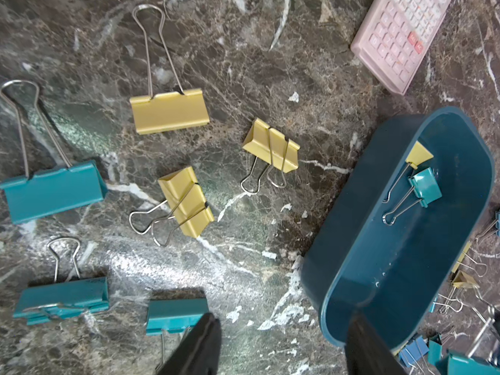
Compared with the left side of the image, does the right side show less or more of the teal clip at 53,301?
less
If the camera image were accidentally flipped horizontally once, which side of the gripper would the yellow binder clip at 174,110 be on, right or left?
right
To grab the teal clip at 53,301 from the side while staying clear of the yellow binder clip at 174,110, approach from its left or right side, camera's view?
left
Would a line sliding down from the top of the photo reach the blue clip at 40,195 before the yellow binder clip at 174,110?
no
